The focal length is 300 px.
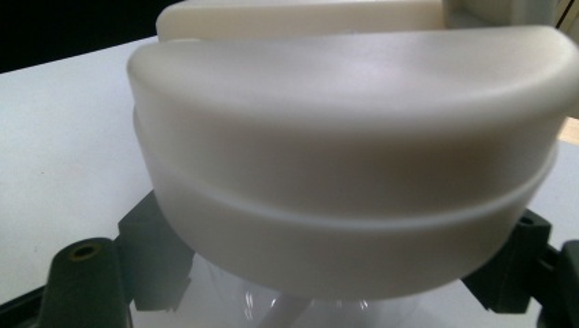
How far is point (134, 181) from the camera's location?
0.611 ft

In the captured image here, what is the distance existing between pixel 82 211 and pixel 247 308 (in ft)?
0.369

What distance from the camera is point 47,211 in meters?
0.166

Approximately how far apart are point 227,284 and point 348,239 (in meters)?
0.103

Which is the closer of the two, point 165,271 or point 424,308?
point 165,271

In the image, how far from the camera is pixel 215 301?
0.128m

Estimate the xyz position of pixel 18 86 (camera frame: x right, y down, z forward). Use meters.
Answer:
(-0.264, -0.075, 0.288)

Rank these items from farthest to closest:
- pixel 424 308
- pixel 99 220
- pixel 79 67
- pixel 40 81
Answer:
pixel 79 67
pixel 40 81
pixel 99 220
pixel 424 308

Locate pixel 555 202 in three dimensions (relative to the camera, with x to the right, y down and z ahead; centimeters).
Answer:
(15.8, 2.3, 17.5)

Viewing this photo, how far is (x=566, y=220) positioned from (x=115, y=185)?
0.264 meters

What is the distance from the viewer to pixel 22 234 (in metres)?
0.154

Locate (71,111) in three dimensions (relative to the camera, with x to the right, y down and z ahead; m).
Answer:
(-0.186, -0.045, 0.252)

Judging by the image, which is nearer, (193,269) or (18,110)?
(193,269)

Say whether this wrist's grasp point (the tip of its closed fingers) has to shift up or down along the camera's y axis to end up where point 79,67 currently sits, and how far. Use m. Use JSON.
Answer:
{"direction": "up", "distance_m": 0.113}

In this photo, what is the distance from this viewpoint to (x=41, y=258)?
14.3 cm

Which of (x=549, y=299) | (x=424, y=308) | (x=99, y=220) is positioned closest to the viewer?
(x=549, y=299)

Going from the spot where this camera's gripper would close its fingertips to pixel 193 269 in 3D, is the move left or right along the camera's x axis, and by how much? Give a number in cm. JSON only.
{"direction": "left", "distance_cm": 5.4}

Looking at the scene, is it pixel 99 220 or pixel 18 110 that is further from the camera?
pixel 18 110

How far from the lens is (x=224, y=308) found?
126mm

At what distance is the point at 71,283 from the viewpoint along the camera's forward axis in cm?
5.2

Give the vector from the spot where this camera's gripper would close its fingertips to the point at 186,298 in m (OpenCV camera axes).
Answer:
(-0.054, 0.052, 0.016)

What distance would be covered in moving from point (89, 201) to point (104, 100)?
5.32 inches

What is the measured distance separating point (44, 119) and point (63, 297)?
259 millimetres

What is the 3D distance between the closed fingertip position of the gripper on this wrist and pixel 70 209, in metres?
0.145

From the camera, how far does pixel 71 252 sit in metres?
0.060

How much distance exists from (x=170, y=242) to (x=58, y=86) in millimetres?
307

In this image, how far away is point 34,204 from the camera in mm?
170
